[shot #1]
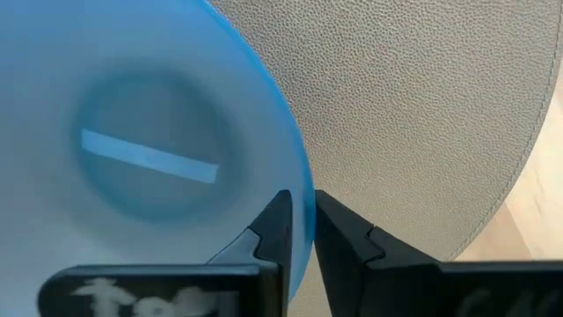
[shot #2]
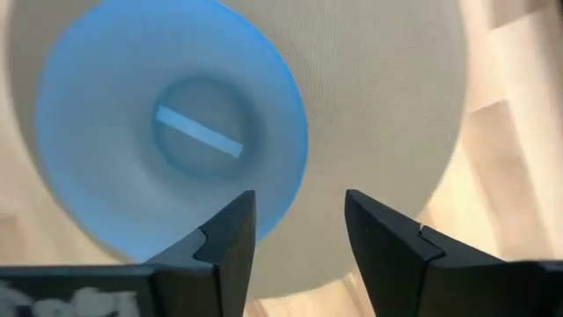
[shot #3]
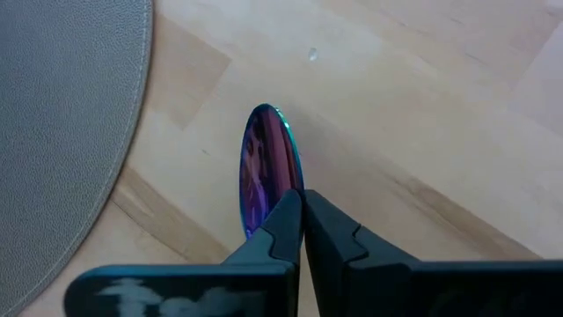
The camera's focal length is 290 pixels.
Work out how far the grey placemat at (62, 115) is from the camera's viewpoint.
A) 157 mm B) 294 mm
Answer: A
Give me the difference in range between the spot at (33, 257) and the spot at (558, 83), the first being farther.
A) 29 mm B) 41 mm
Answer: B
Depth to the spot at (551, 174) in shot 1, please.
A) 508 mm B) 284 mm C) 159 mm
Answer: C
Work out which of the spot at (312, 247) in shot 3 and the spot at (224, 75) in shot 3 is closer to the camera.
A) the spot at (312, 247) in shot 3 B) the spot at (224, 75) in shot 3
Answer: A
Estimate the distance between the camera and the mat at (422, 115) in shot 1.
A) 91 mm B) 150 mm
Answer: B
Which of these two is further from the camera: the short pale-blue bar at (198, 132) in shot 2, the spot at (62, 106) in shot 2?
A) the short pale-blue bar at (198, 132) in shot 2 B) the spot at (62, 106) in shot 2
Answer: A
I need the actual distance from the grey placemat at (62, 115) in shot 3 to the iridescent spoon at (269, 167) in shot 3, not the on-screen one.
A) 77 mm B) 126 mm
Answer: B
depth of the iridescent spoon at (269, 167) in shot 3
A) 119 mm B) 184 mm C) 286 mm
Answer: A
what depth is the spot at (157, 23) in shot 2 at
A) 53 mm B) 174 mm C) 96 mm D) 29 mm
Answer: B
